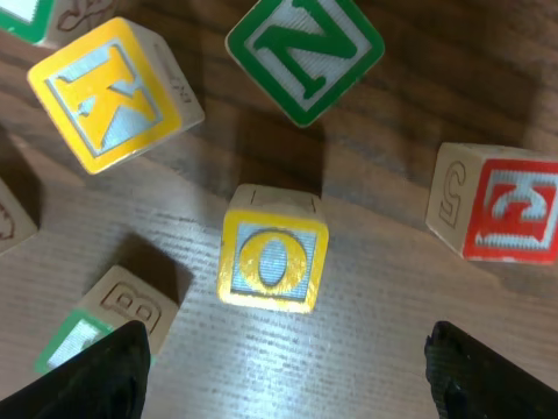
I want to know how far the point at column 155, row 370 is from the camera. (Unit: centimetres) Its depth is about 15.7 cm.
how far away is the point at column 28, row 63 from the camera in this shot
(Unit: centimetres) Roughly 12.3 cm.
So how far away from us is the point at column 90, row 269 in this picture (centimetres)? Roughly 14.4 cm from the viewpoint.
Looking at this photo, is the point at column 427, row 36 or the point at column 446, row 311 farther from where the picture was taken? That would be the point at column 446, row 311.
